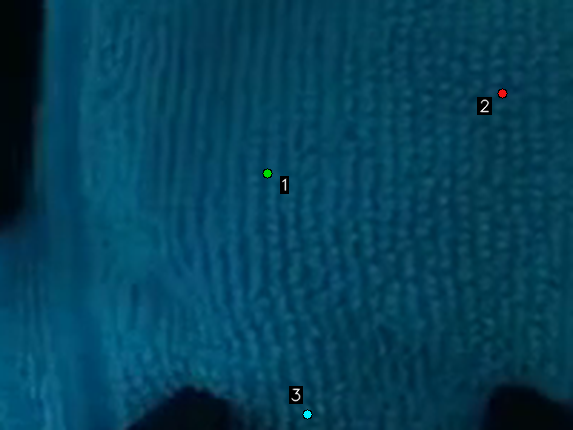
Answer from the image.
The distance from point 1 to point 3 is 2.9 centimeters.
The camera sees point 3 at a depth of 10.6 centimeters.
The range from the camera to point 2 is 11.1 centimeters.
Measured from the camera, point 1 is 11.1 centimeters away.
